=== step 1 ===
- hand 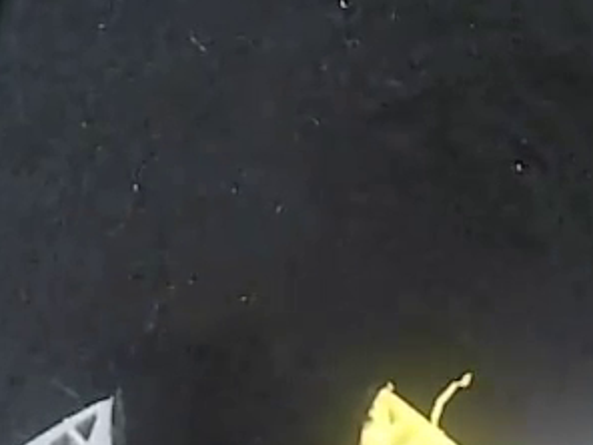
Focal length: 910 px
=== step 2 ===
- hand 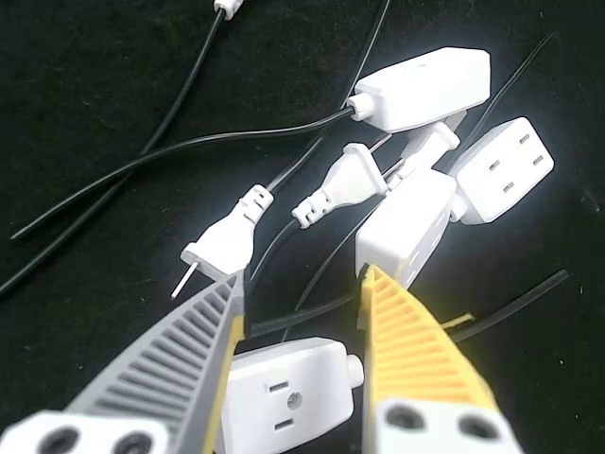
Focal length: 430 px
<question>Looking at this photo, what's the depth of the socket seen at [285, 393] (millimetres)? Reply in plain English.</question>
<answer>Roughly 138 millimeters.</answer>
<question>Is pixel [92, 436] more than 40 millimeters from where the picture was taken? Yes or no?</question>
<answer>Yes</answer>
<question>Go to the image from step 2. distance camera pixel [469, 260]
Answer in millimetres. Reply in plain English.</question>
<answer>204 millimeters.</answer>
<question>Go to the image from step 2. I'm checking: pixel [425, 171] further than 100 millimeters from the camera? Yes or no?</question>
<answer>Yes</answer>
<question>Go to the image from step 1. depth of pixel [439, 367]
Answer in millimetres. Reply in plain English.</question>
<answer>172 millimeters or so.</answer>
